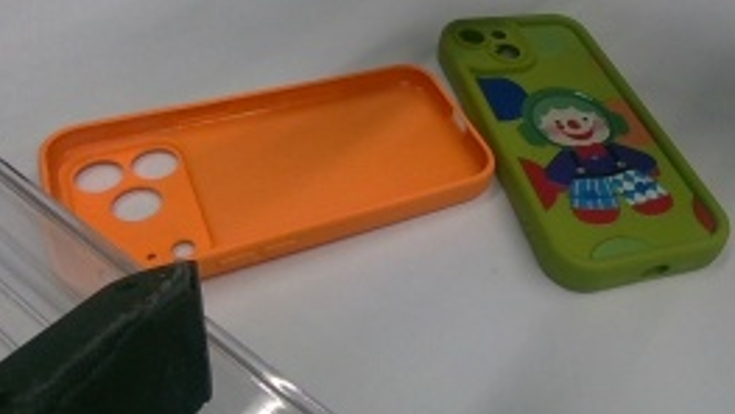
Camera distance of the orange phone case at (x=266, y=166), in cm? 23.3 cm
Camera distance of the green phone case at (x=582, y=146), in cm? 24.7 cm
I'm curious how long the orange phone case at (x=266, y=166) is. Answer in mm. 152 mm
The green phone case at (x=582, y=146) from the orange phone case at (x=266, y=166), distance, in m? 0.125 m
